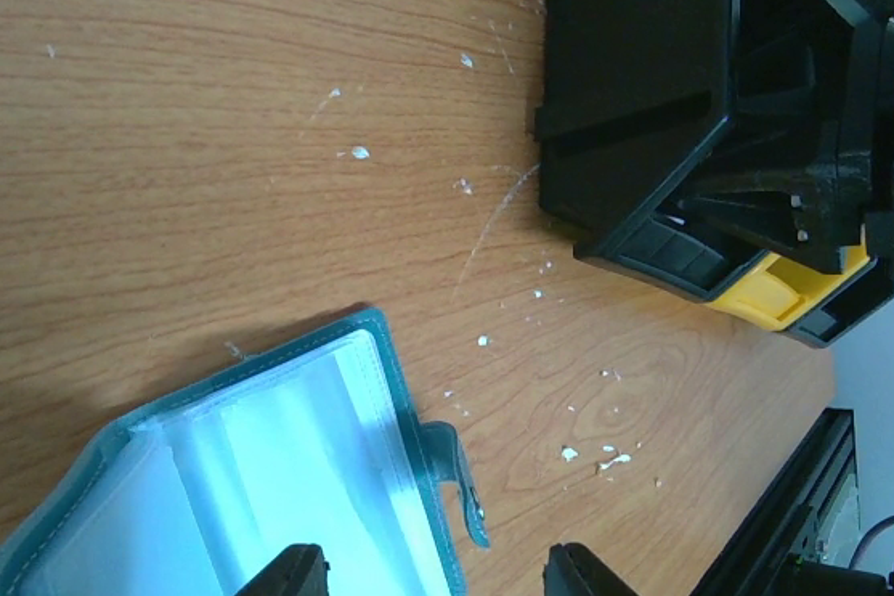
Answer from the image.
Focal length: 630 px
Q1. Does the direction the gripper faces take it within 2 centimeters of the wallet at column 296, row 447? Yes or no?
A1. No.

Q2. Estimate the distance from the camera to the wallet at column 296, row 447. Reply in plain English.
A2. Somewhere near 15.3 centimeters.

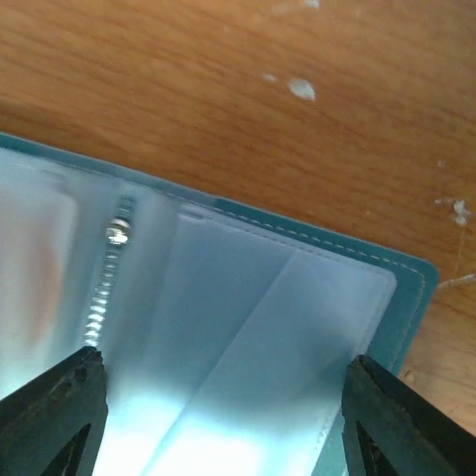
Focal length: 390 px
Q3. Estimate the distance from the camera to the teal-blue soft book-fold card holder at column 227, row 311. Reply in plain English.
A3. Somewhere near 9.7 centimeters.

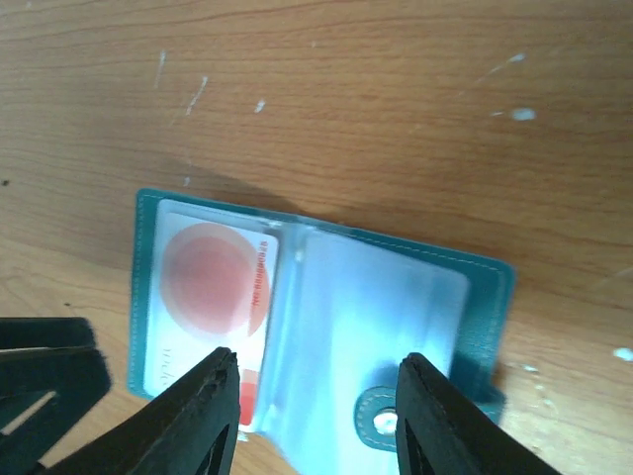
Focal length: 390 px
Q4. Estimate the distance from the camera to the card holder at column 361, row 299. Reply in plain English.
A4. Somewhere near 13.3 centimeters.

